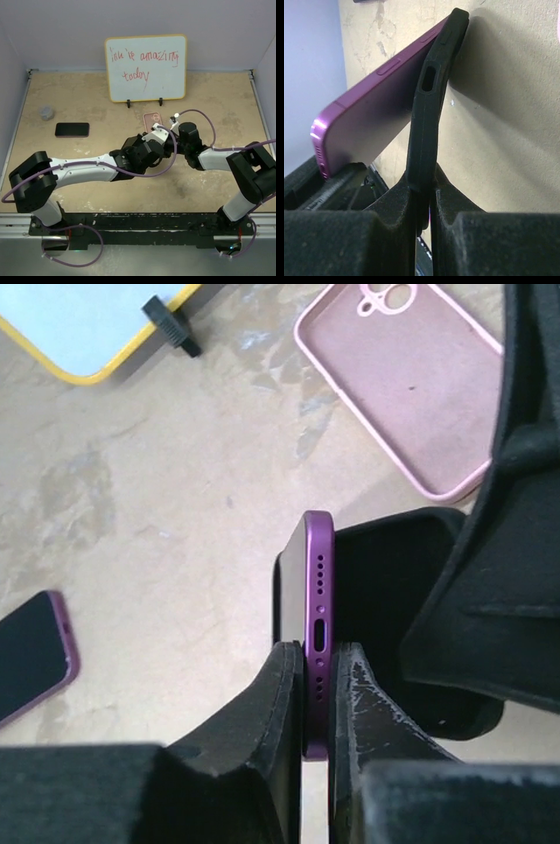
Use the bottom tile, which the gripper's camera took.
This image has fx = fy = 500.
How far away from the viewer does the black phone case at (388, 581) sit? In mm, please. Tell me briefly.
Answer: 165 mm from the camera.
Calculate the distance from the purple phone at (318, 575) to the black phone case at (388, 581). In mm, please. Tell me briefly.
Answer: Straight line: 41 mm.
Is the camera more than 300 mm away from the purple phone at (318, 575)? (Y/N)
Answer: N
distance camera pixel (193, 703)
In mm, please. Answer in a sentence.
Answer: I'd estimate 308 mm.
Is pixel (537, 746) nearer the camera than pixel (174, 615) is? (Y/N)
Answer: Y
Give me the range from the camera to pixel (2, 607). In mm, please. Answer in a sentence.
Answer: It's about 416 mm away.
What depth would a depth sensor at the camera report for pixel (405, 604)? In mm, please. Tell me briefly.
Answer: Estimated at 164 mm.
